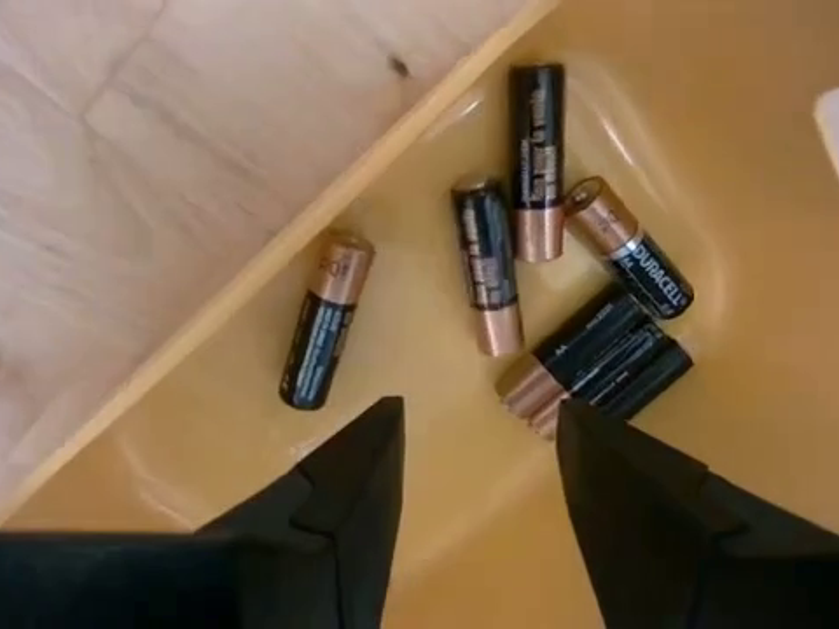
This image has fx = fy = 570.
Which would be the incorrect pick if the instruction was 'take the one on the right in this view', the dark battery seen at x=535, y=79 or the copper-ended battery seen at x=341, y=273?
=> the copper-ended battery
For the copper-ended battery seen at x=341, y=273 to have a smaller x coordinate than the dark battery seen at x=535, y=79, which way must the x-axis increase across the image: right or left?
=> right
